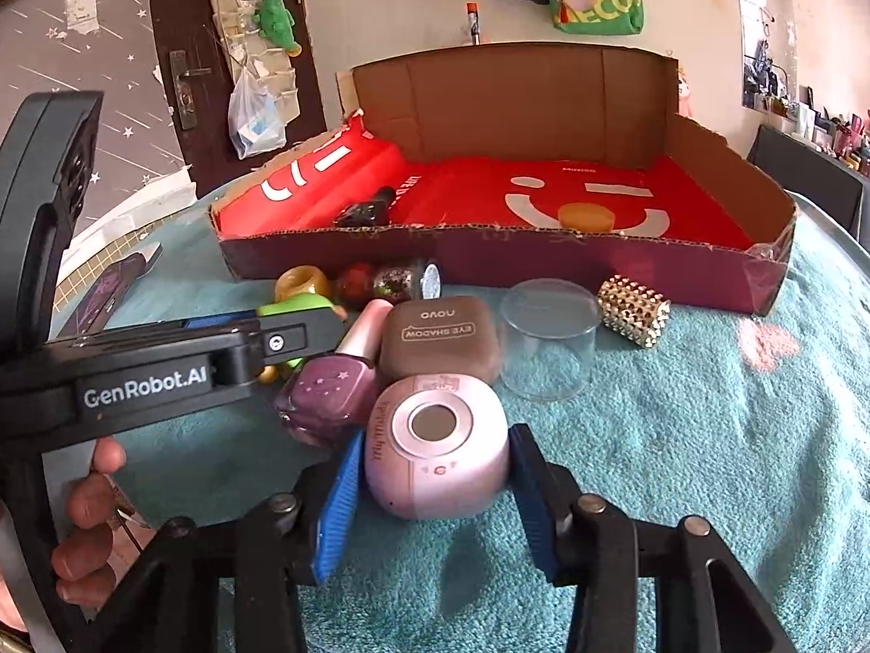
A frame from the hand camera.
1. How much distance lies between the pink round gadget @ (435, 461) and the cardboard box @ (523, 100), point to point in cm?
37.7 cm
2. will need to grip the pink round gadget @ (435, 461), how wide is it
Report lengths in cm.
4.1 cm
3. How far is the pink round gadget @ (435, 461) from me, looking through this camera in cm?
9.8 cm
